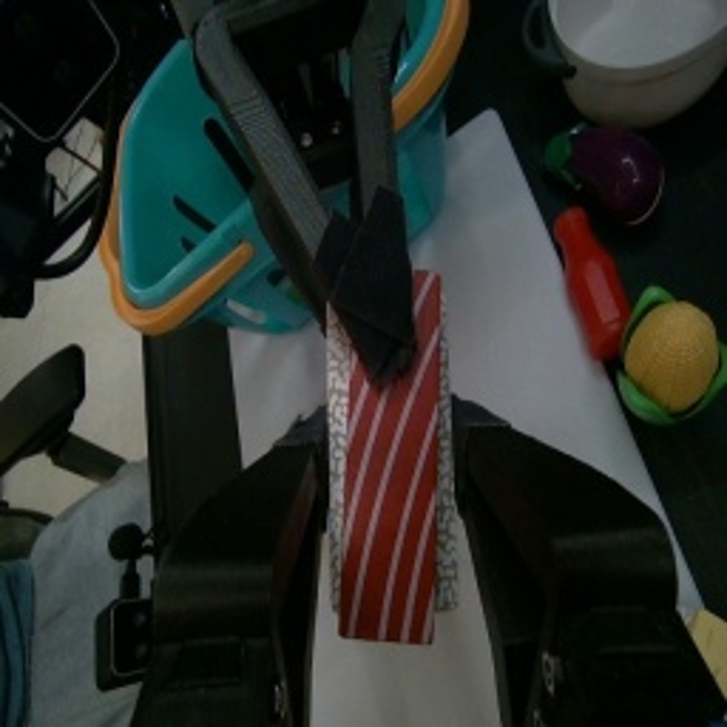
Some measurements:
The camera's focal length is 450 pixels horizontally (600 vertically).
(1) how much behind the spot at pixel (194, 680) is the salmon sushi at pixel (396, 535)
A rough figure will do.
Solution: The depth of the salmon sushi at pixel (396, 535) exceeds that of the spot at pixel (194, 680) by 43 mm.
(2) What's nearer the camera in this picture, the spot at pixel (444, 95) or the spot at pixel (665, 353)?
Solution: In the comparison between the spot at pixel (444, 95) and the spot at pixel (665, 353), the closer to the camera is the spot at pixel (665, 353).
(3) depth from camera for the spot at pixel (194, 623)
A rough figure will do.
Solution: From where the picture was taken, the spot at pixel (194, 623) is about 71 mm away.
(4) How far is the salmon sushi at pixel (396, 535) located from the spot at pixel (194, 268)? A rough figure will do.
Solution: Measured in 3D, the distance from the salmon sushi at pixel (396, 535) to the spot at pixel (194, 268) is 208 mm.
(5) distance from the spot at pixel (617, 407) to the spot at pixel (677, 86)? A rough figure will do.
Solution: The distance from the spot at pixel (617, 407) to the spot at pixel (677, 86) is 149 mm.
